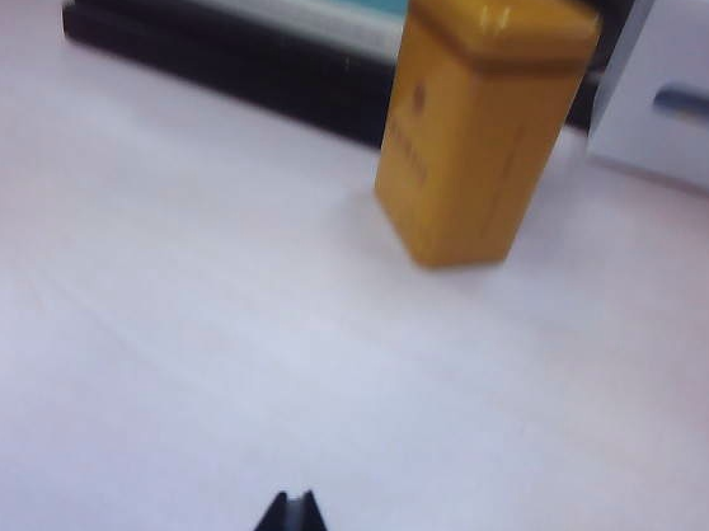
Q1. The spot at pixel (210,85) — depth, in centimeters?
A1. 42.5 cm

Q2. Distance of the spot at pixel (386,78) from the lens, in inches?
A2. 15.0 in

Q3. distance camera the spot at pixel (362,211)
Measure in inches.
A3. 13.3 in

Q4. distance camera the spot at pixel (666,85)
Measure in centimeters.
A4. 38.1 cm

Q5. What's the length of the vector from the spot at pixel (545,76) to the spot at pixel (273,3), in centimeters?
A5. 23.4 cm

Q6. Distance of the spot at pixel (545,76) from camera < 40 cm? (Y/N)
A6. Y

